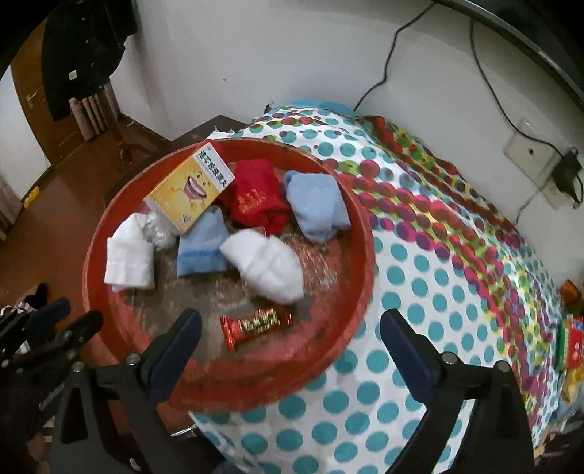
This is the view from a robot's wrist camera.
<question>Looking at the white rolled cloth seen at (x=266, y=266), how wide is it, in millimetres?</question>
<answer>I'd estimate 44 mm.</answer>
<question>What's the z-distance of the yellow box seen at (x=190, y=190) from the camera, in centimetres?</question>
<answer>It's 19.3 cm away.</answer>
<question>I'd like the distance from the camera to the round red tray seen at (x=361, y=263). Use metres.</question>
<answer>It's roughly 0.205 m from the lens.</answer>
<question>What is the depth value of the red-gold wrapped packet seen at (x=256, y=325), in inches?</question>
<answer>It's roughly 7.4 in from the lens.</answer>
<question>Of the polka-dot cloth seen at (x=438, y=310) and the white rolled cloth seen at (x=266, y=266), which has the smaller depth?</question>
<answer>The closer one is the white rolled cloth.</answer>
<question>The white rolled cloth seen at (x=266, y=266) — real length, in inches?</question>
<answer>2.8 in or so.</answer>
